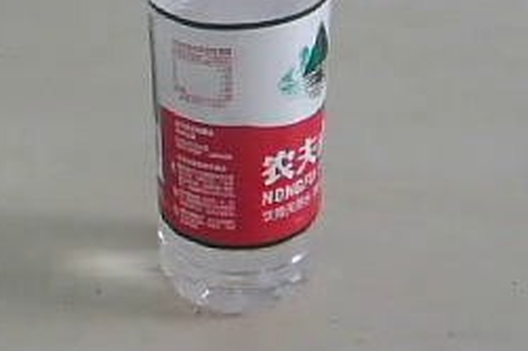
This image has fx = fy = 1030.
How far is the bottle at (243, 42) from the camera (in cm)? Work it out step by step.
Physical span ~ 6.2 cm
Endpoints: (150, 46), (329, 39)
Span in the image = sqrt((329 - 150)**2 + (46 - 39)**2) = 179 px
Distance from the camera = focal length * physical span / span in the image = 1030 * 6.2 / 179 = 35.7 cm
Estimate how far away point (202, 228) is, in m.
0.390
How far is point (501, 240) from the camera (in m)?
0.452
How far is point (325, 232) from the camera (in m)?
0.458
